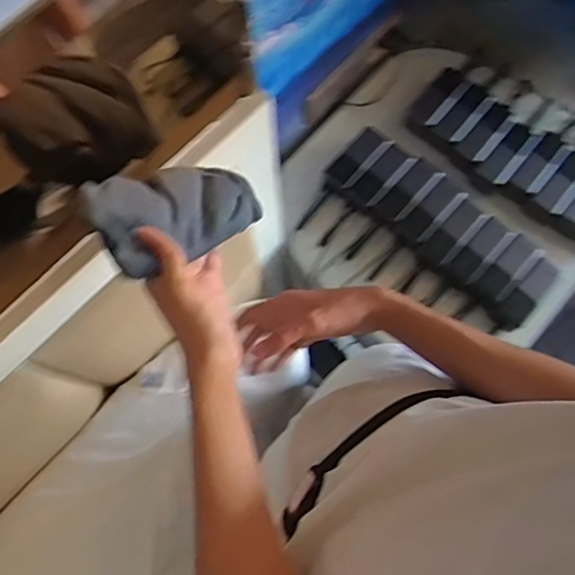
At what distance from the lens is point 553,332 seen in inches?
59.24

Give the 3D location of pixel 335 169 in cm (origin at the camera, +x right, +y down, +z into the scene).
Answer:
(8.6, -21.1, 100.7)

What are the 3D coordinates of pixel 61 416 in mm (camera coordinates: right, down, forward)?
(-305, 174, 761)

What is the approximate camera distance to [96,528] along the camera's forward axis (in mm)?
765

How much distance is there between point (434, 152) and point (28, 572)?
36.65 inches

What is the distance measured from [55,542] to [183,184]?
54.3 cm

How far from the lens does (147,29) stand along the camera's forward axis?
1.25 meters

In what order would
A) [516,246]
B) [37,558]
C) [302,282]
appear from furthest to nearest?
[302,282] → [516,246] → [37,558]

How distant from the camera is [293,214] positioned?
3.288 feet

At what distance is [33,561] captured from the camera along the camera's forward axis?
741 millimetres

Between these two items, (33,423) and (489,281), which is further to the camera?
(489,281)

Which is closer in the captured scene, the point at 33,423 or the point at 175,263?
the point at 175,263

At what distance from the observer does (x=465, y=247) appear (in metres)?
0.93

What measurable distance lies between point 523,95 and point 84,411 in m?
0.93

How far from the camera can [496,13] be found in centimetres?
103.8

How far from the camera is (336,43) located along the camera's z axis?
915 mm

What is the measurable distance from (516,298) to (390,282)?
206mm

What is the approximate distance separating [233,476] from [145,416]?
0.41 meters

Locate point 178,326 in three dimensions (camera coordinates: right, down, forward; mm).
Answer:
(-83, 30, 426)

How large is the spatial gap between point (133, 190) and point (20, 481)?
49.8 cm

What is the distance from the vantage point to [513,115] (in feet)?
3.33

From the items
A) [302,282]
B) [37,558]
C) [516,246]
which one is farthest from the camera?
[302,282]
